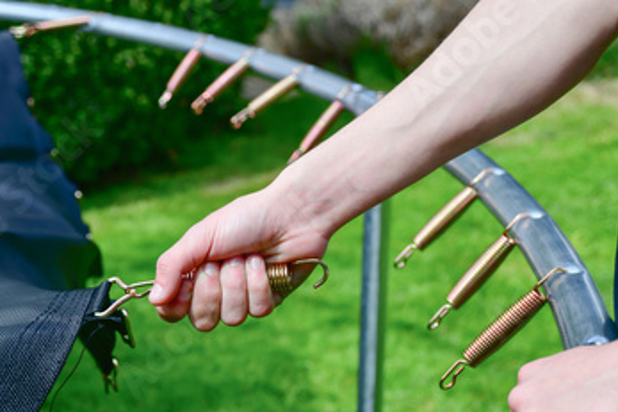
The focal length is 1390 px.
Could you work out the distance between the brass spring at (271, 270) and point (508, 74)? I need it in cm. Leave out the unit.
23.4
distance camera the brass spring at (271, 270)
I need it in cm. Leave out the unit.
102.6
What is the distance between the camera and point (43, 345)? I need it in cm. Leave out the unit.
98.6
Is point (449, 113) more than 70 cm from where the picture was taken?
yes
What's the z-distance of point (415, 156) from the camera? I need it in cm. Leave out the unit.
94.8
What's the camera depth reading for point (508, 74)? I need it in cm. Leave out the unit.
89.5
